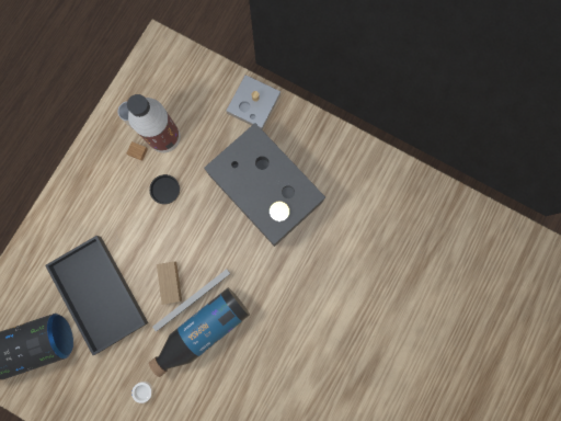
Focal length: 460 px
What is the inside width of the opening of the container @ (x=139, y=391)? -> 24 millimetres
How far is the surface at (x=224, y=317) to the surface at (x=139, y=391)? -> 197 millimetres
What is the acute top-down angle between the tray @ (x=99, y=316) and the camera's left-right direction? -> 59°
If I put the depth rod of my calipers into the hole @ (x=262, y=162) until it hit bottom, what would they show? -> 24 millimetres
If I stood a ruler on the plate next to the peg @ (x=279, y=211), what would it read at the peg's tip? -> 6 millimetres
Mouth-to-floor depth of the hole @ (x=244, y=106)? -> 9 millimetres
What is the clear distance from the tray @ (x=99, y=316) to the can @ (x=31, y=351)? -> 12 millimetres
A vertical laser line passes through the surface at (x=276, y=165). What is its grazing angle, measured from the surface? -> 90°
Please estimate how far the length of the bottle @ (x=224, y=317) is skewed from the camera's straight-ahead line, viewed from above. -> 50°
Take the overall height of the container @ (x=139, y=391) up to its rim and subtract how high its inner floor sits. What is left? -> 11 millimetres
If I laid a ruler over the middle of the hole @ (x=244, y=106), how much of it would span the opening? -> 20 millimetres
